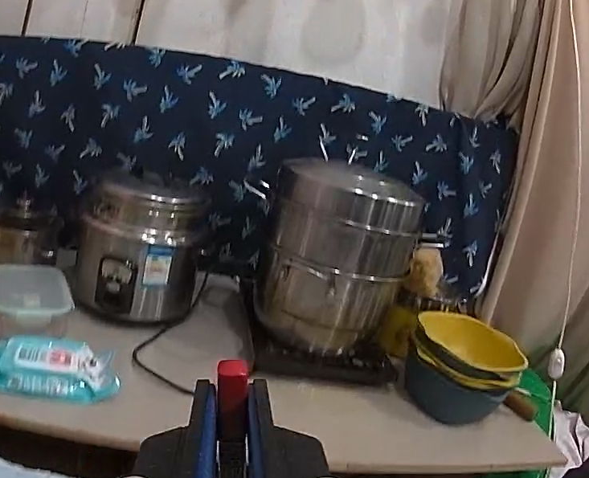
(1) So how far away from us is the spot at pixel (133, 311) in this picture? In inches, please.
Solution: 33.9 inches
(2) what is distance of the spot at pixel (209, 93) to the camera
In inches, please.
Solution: 41.6 inches
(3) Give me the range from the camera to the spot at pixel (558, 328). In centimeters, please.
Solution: 126.0 centimeters
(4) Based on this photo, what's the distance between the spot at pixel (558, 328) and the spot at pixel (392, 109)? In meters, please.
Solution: 0.770 meters
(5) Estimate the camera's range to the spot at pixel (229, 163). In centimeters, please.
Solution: 111.3 centimeters
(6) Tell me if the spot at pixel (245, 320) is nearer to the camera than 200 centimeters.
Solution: Yes
